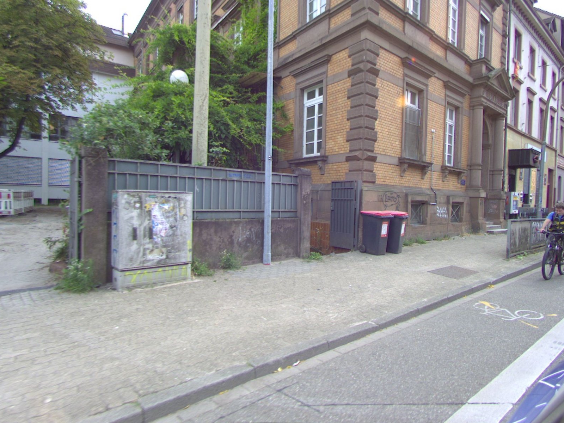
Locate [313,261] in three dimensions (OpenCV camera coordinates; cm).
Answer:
(66, 103, 750)

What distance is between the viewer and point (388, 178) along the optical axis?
1054cm

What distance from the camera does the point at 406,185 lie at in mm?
11226

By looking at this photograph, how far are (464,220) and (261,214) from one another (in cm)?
999

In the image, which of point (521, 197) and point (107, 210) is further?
point (521, 197)

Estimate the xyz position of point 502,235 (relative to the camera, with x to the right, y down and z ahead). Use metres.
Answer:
(8.30, 0.87, 13.53)

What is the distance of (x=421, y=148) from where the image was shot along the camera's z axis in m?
12.0

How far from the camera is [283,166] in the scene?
41.8ft

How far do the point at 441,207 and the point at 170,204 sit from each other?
1005 centimetres

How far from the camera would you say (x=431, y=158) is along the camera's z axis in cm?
1252

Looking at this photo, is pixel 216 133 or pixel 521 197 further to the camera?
pixel 521 197

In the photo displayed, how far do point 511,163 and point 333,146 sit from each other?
12.6m

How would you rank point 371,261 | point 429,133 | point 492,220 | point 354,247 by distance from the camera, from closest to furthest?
point 371,261 → point 354,247 → point 429,133 → point 492,220

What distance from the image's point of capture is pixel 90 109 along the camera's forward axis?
5.60 m

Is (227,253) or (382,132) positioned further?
(382,132)

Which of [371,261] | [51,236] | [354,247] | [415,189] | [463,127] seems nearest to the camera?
[51,236]

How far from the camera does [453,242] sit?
11.6 meters

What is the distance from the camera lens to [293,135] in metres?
12.2

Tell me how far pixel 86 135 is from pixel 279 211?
152 inches

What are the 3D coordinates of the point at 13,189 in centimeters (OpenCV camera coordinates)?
(-1093, -84, 1383)

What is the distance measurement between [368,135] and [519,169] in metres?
13.7

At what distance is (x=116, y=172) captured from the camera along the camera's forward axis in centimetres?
522

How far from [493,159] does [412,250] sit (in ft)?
31.9
